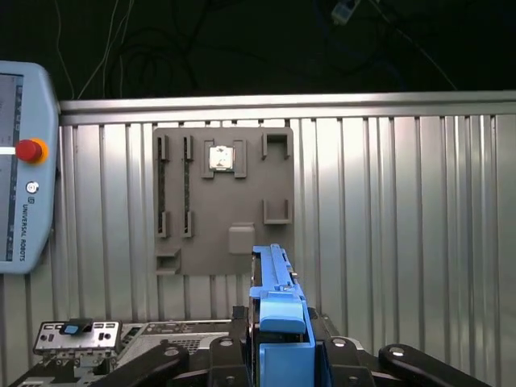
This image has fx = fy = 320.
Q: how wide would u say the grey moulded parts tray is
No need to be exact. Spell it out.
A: twenty centimetres
